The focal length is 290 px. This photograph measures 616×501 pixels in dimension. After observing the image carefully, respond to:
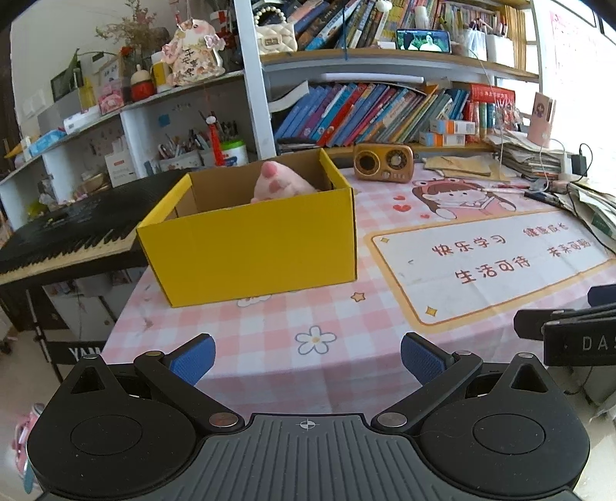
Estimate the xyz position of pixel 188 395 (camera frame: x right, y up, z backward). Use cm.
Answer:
(-3.3, -3.5, -6.8)

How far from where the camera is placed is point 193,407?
6.3cm

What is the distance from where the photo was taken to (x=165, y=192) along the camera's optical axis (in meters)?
0.628

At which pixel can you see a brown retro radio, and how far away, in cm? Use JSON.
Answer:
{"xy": [383, 163], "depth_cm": 59.5}

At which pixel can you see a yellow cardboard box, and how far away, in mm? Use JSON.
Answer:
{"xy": [254, 247], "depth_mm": 303}

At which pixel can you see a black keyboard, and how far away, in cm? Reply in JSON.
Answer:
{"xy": [66, 239], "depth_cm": 57.4}

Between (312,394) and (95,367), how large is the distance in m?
0.226

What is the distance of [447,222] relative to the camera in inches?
17.51

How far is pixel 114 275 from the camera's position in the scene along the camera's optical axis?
91.6cm

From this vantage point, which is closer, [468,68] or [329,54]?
[329,54]

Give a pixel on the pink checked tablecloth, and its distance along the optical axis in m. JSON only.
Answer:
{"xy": [277, 339], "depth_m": 0.285}

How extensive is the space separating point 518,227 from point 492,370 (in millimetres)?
464

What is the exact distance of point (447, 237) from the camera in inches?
15.85

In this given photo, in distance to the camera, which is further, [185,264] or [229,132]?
[229,132]

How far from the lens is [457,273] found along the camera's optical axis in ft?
1.090

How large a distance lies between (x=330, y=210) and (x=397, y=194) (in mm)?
325

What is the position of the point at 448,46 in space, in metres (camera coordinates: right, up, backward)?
(0.385, 0.607, -0.554)

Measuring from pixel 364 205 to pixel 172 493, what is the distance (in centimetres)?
52.9

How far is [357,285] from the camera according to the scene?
341mm

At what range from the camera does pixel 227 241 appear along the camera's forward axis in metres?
0.296

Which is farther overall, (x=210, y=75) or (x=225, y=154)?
(x=225, y=154)

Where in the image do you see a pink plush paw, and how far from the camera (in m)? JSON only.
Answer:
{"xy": [281, 183], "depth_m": 0.386}
